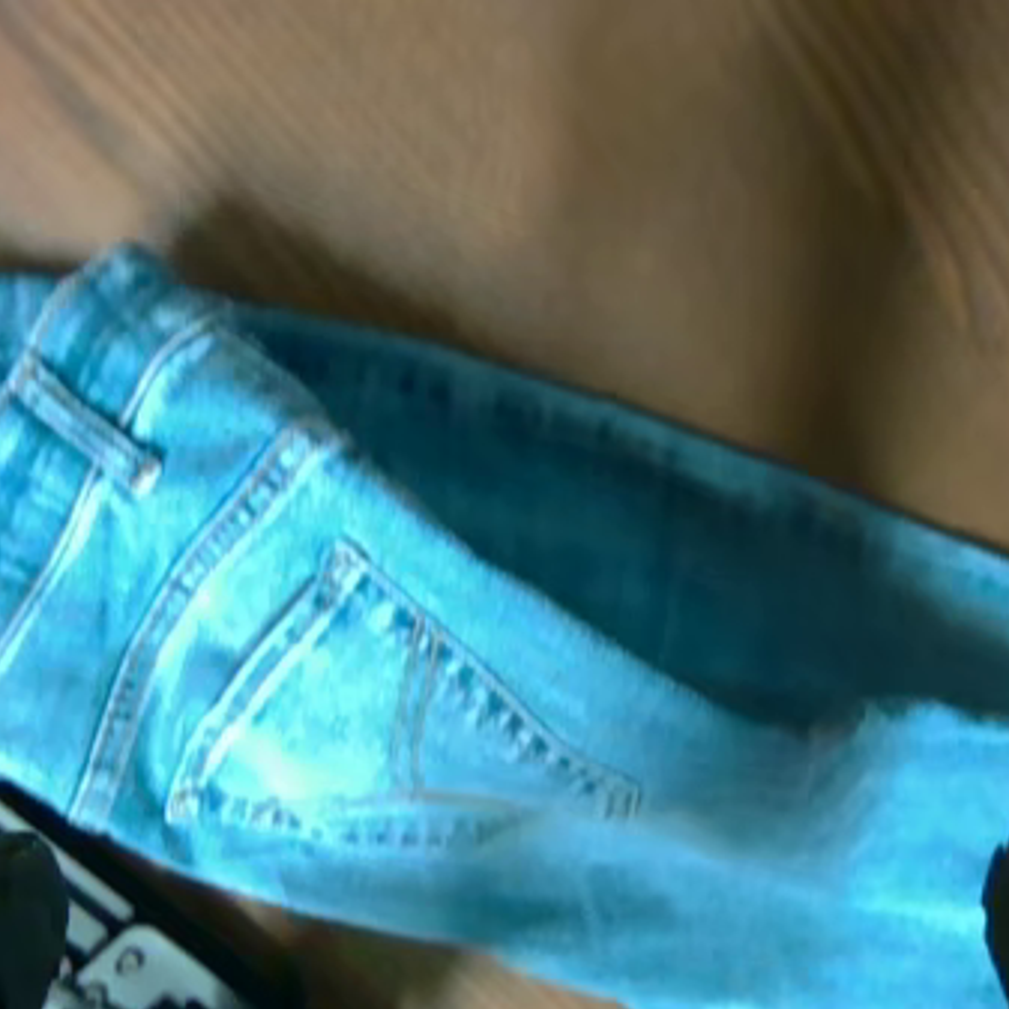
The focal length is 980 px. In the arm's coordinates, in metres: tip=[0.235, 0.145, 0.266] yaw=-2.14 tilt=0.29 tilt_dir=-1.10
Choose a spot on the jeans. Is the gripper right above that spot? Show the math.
Jeans: pixel (178, 585)
Spot straight below the gripper: (415, 472)
Gap right in the picture ≈ -0.074 m
Gap up in the picture ≈ -0.024 m
Picture right, in the arm's axes = (cos(yaw), sin(yaw)) = (cos(-2.14), sin(-2.14)) = (-0.539, -0.842)
Picture up, in the arm's axes = (-sin(yaw), cos(yaw)) = (0.842, -0.539)
Move = gap right × picture right + gap up × picture up = -0.074 × (-0.539, -0.842) + (-0.024) × (0.842, -0.539) = (0.020, 0.075) m
New position = tip + move = (0.235, 0.145) + (0.020, 0.075) = (0.255, 0.220) m
Distance to move = √(0.020² + 0.075²) = 0.078 m
Lined up (within 0.02 m)? 0.078 ≥ 0.02, so no
